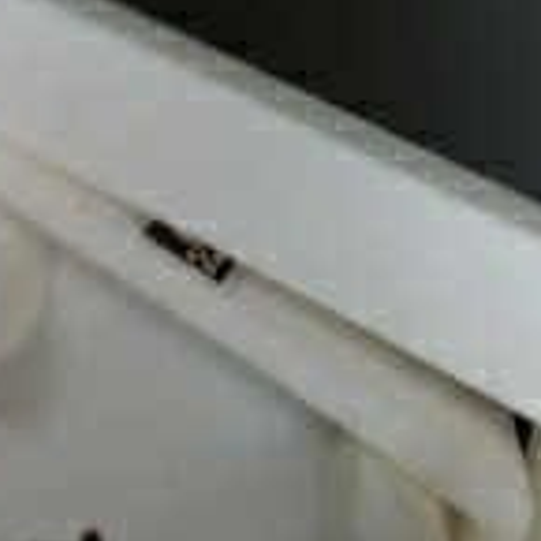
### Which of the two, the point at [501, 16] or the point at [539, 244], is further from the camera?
The point at [501, 16]

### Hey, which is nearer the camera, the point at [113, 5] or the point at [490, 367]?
The point at [490, 367]

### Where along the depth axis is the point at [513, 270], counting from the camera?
11.3 cm

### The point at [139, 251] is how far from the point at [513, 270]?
7.9 cm

